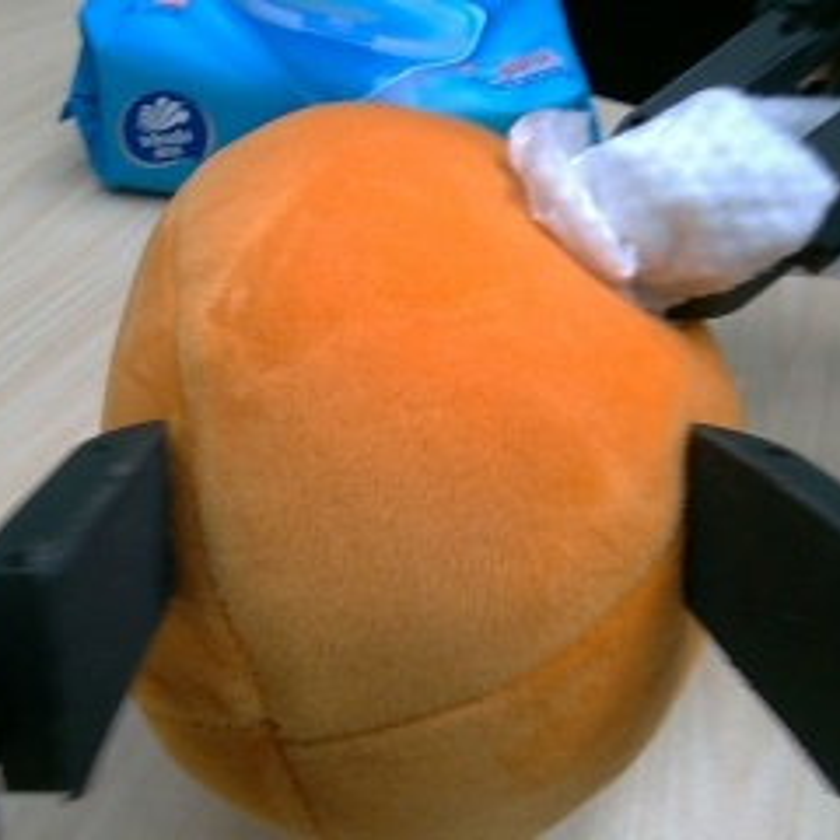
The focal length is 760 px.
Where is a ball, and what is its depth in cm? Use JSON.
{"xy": [404, 488], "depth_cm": 8.0}
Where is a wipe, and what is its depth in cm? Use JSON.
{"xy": [684, 187], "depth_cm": 10.4}
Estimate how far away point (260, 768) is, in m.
0.085
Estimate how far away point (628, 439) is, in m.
0.088
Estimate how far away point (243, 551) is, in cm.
8.1
